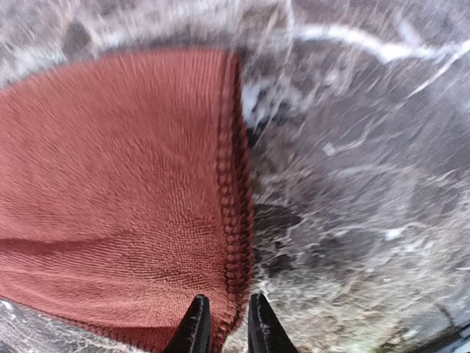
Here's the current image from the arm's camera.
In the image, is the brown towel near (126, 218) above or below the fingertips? above
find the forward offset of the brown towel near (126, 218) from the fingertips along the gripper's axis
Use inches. 0.7
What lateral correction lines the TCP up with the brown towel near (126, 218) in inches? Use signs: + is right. -1.7
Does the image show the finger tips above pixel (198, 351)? yes
